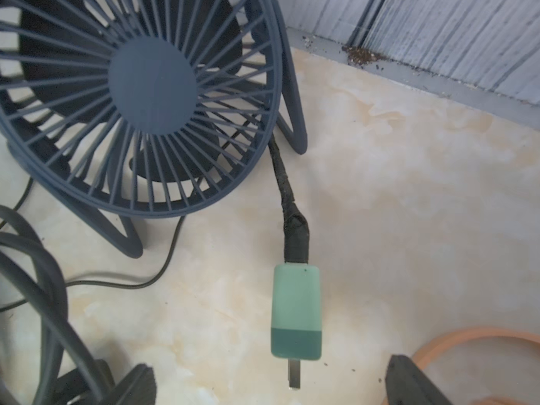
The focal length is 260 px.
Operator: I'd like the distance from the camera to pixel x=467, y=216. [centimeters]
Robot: 18.9cm
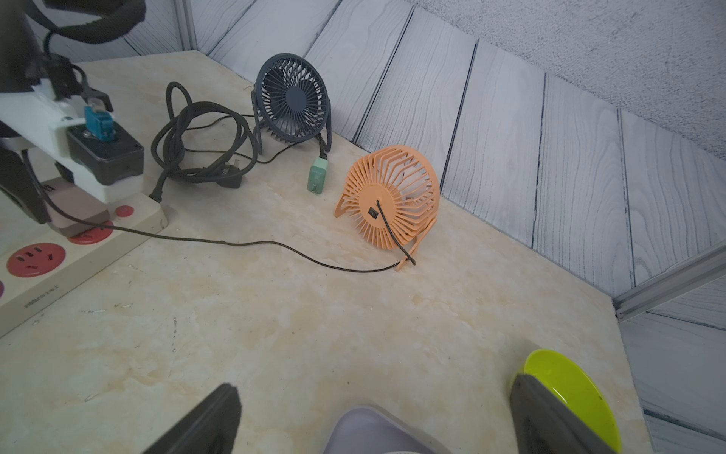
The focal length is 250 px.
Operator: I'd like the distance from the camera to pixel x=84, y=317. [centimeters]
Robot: 24.3cm
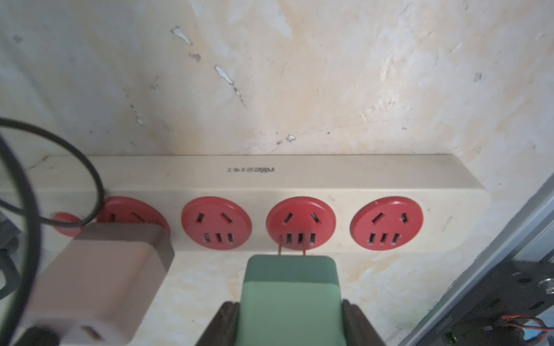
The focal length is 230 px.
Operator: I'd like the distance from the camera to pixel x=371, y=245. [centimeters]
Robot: 11.8cm
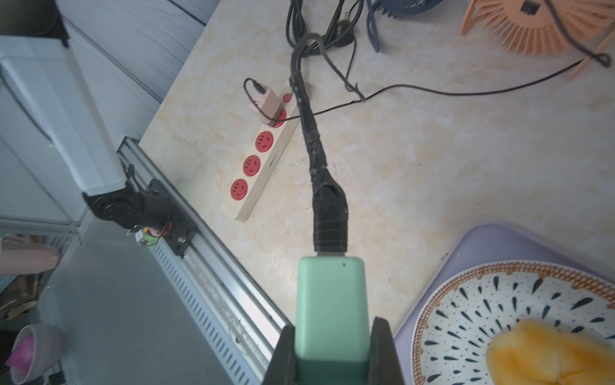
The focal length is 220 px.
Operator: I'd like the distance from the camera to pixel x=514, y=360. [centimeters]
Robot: 20.1cm
